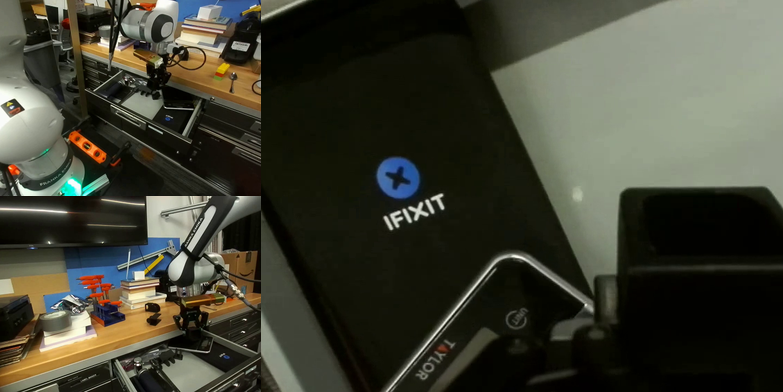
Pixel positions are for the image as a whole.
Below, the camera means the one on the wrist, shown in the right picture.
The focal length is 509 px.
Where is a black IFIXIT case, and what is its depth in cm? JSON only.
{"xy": [358, 125], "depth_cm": 24.8}
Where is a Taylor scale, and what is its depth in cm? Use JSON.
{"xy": [523, 292], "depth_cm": 25.9}
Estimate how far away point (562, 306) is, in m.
0.262
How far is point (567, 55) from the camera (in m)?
0.273
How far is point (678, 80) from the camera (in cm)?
27.3
